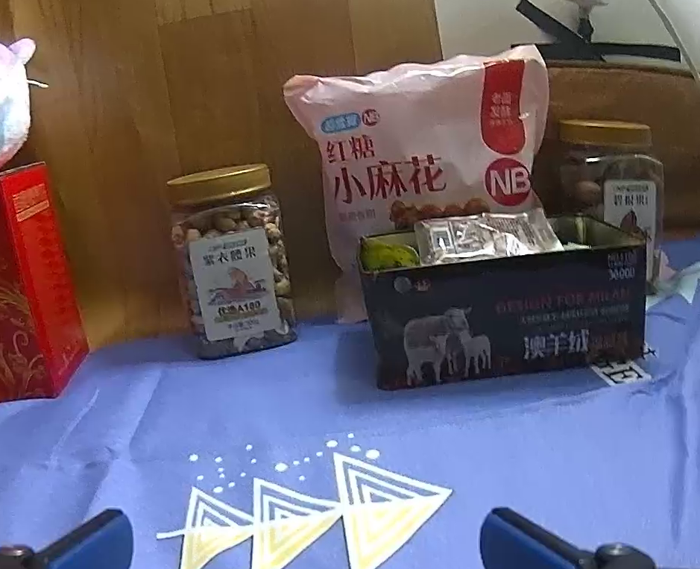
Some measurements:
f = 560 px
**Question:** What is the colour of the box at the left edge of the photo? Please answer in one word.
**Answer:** Red

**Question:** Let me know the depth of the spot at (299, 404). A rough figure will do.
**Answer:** 0.37 m

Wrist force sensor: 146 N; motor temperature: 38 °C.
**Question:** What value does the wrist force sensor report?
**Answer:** The wrist force sensor reports 146 N.

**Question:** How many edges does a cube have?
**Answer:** A cube has twelve edges.

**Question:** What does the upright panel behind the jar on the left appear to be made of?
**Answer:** Wood

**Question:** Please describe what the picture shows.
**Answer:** The picture shows two lidded jars, a pink snack bag, a dark box decorated with sheep and a red box arranged on a blue patterned cloth, with parts of a gripper visible at the bottom.

